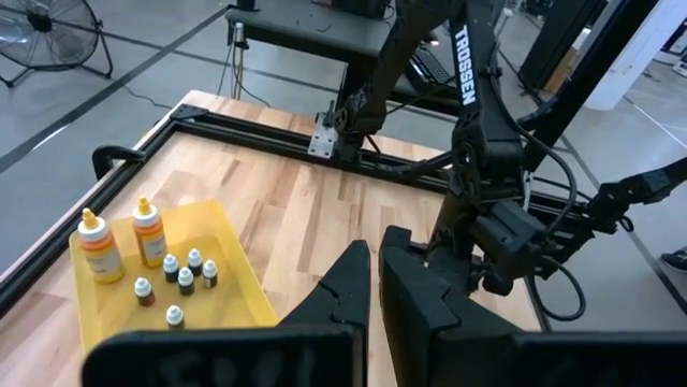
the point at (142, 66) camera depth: 2583mm.
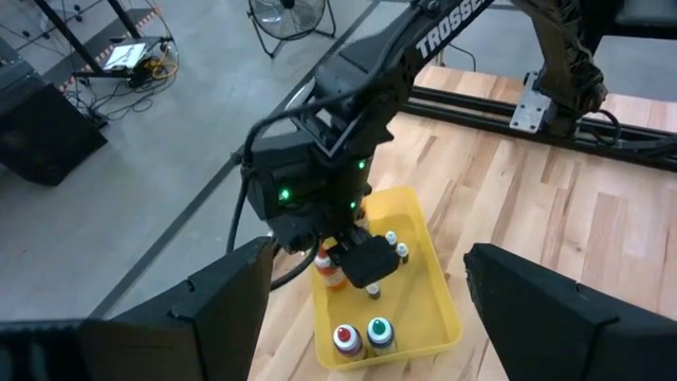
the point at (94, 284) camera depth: 1719mm.
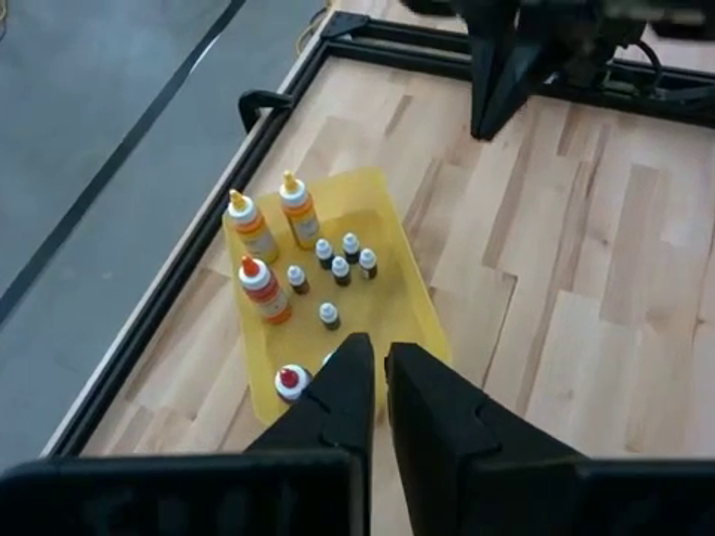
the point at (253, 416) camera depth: 493mm.
